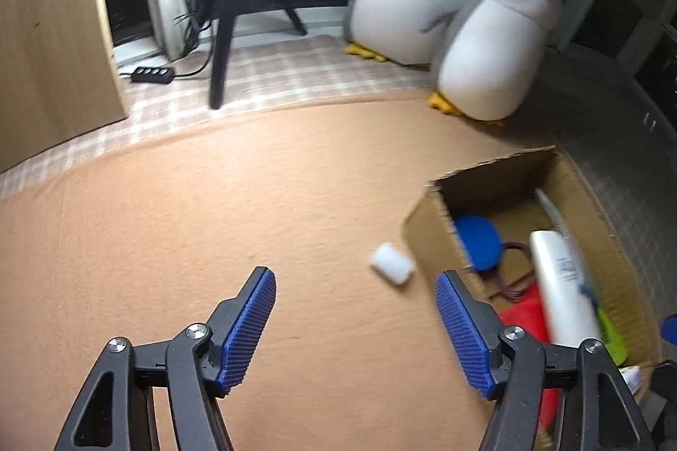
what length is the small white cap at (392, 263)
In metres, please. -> around 0.036 metres
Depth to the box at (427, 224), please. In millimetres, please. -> around 207 millimetres
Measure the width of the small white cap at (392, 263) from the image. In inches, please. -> around 1.0 inches
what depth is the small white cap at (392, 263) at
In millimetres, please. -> around 218 millimetres
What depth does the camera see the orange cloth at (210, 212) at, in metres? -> around 0.223 metres
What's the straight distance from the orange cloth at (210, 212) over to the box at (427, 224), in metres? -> around 0.171 metres
